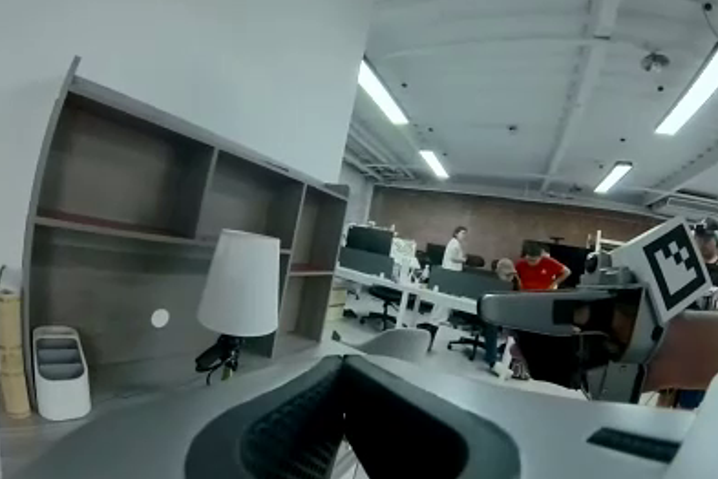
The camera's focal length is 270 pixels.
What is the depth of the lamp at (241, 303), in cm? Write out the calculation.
True size ~ 14.6 cm
Opposite edges: (200, 302), (276, 305)
Size in the image = sqrt((276 - 200)**2 + (305 - 302)**2) = 76 px
Distance from the camera = focal length * true size / size in the image = 270 * 14.6 / 76 = 51.9 cm
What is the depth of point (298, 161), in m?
0.997
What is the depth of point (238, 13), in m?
0.671
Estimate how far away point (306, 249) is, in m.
1.119
